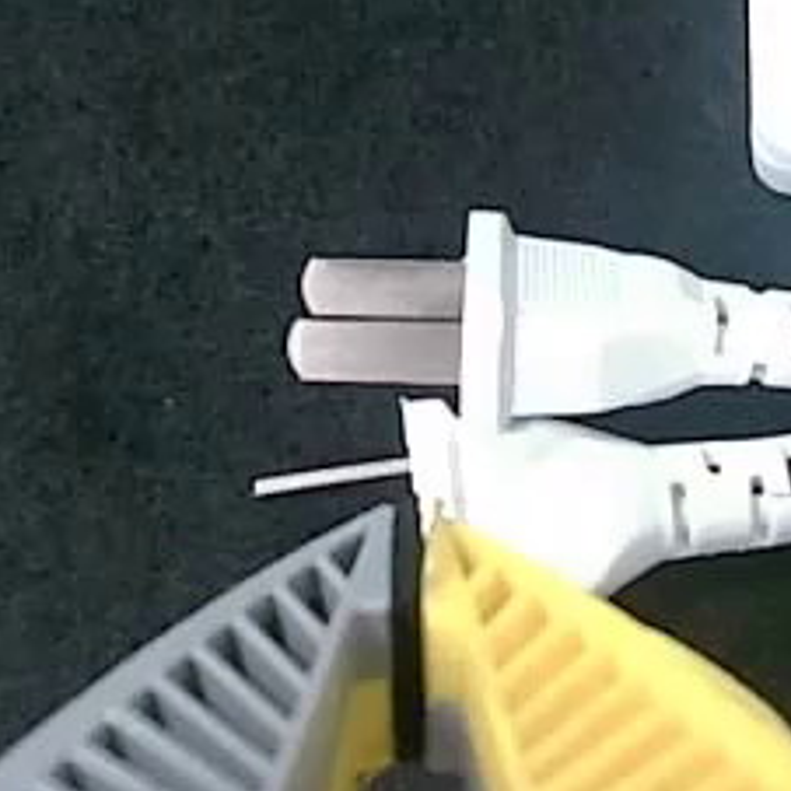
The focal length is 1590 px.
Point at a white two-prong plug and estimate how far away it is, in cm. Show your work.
Location: (544, 327)
Opposite edges: (563, 415), (605, 249)
Size in pixels = √((605 − 563)² + (415 − 249)²) = 171 px
Actual size ≈ 1.5 cm
Depth = focal length × actual size ÷ size in pixels = 1590 × 1.5 ÷ 171 = 13.9 cm
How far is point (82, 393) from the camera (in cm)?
16.0
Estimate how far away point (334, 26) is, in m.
0.167
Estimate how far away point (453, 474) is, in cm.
13.9
